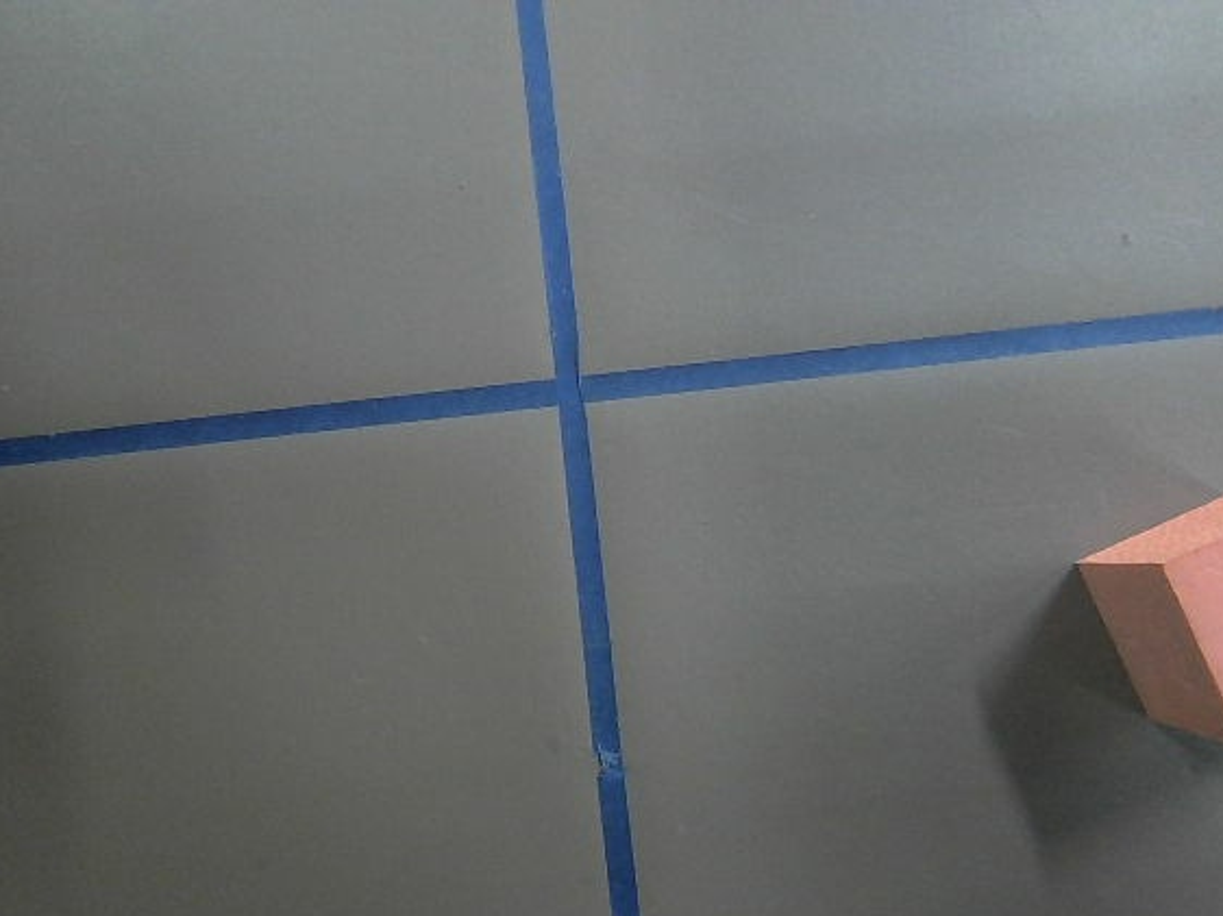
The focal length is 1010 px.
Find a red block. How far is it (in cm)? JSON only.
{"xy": [1202, 597], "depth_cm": 29.7}
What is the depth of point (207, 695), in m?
0.363
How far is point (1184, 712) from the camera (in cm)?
32.6
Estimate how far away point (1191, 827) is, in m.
0.358
